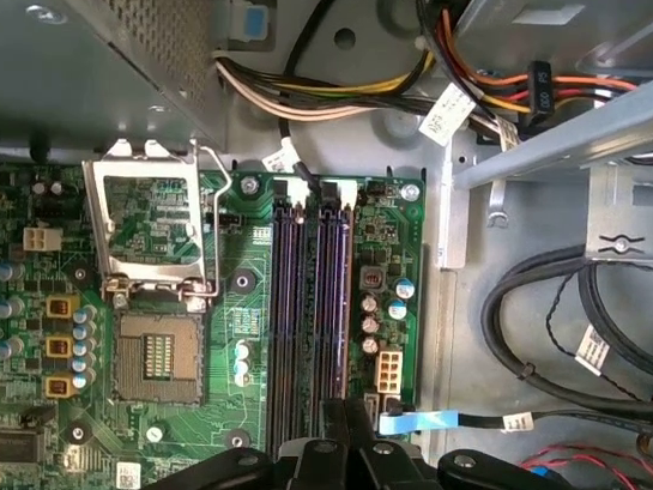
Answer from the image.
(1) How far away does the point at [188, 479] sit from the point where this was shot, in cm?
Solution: 9.2 centimetres
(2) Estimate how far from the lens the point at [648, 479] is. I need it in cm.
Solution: 22.2 centimetres
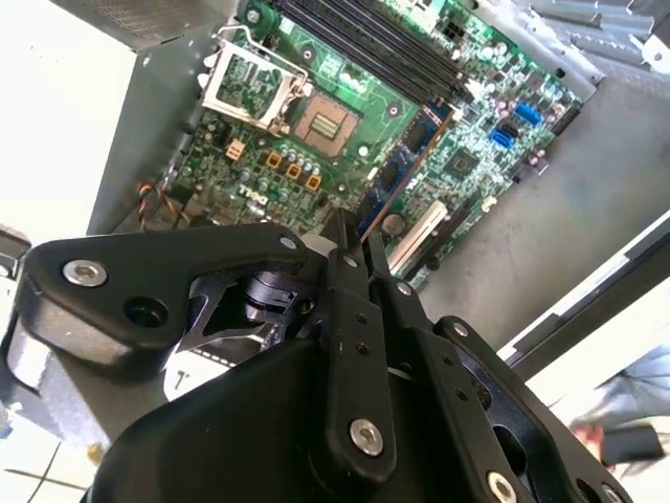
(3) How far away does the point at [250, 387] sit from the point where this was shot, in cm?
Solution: 7.0 centimetres
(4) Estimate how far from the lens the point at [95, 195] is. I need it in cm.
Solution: 20.3 centimetres
